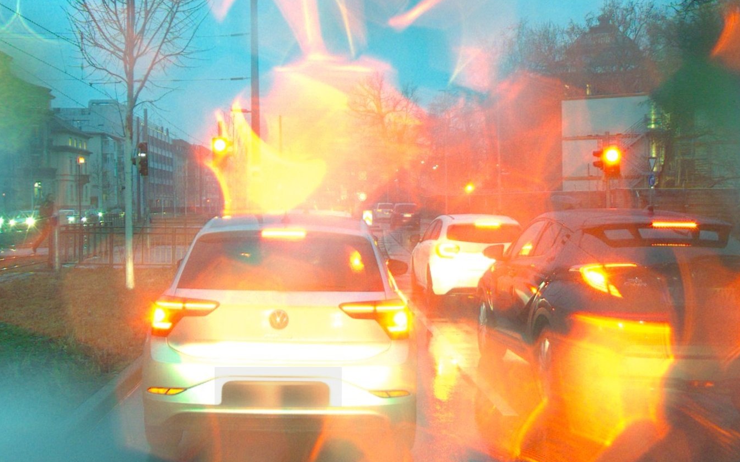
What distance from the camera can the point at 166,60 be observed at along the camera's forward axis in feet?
46.4

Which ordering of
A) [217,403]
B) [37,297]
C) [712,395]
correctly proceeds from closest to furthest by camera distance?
[217,403] < [712,395] < [37,297]

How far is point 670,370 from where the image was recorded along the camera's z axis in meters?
6.06

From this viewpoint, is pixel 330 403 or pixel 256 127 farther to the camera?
pixel 256 127

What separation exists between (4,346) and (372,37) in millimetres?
57964

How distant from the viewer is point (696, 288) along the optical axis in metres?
6.12

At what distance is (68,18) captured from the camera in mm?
14084

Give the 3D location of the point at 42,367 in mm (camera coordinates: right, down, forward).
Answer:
(-2835, 1128, 7680)

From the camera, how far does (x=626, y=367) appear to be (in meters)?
6.19

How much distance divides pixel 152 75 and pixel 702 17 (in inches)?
352

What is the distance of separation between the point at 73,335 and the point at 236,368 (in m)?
4.88

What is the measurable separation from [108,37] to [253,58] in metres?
17.2

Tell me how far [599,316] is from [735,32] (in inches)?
397

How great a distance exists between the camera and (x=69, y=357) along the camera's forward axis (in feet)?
26.9

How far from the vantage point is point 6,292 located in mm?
14682

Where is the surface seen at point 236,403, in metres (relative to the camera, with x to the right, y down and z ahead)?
(-0.75, 0.93, 5.06)

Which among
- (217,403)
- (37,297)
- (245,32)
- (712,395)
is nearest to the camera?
(217,403)

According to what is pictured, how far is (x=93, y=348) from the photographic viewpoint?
8.71m

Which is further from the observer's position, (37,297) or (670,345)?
(37,297)

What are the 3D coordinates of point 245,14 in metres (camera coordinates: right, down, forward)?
(-4.33, -7.16, 30.72)

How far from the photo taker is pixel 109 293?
1456cm

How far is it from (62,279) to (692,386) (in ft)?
45.2

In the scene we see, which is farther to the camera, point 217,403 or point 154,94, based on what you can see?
point 154,94
